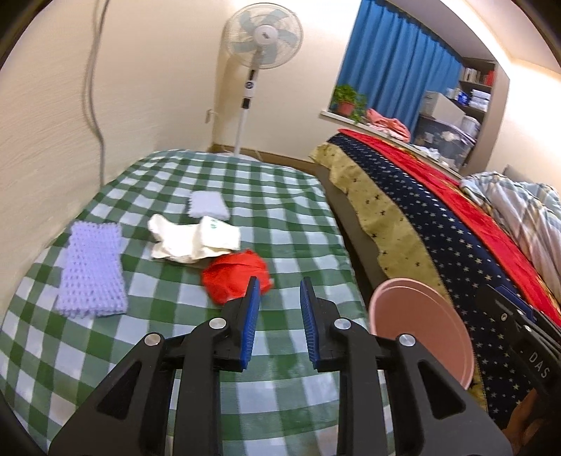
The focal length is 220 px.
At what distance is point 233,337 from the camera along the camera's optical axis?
7.3 centimetres

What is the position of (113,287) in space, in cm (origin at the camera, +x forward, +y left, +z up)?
(17.0, 17.5, -6.1)

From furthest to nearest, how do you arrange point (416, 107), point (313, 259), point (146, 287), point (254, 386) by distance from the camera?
point (416, 107), point (313, 259), point (146, 287), point (254, 386)

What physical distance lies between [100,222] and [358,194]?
76.6cm

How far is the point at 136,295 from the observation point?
0.19 m

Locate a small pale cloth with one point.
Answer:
[208, 205]

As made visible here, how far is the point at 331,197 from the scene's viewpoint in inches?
38.92

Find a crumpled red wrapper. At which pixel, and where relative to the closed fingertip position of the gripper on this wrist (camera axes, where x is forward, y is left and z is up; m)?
[234,280], offset (0.093, 0.049, -0.020)

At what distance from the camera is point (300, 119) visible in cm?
143.0

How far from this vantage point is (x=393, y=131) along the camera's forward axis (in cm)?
153.6

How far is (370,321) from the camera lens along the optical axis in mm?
247

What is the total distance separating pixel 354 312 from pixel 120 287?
271mm

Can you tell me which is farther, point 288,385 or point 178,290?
point 178,290

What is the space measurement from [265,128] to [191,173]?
1151mm

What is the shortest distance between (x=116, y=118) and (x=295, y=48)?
1101 mm

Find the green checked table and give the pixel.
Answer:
(175, 333)

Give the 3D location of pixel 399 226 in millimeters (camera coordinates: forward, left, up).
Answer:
(512, -313, 7)

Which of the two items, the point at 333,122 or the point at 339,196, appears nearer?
the point at 339,196

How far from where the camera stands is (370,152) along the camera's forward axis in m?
0.73

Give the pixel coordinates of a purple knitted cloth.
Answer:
[92, 268]

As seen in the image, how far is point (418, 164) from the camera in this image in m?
0.78

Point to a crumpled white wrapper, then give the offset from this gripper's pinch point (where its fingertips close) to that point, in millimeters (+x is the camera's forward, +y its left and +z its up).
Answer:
(191, 239), offset (146, 121, 21)
